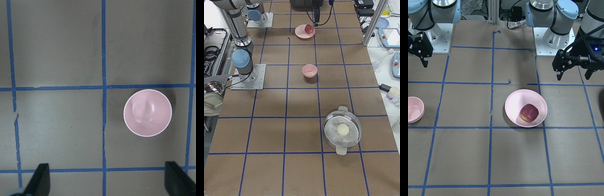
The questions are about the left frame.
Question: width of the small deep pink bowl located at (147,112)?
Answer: 4.7 inches

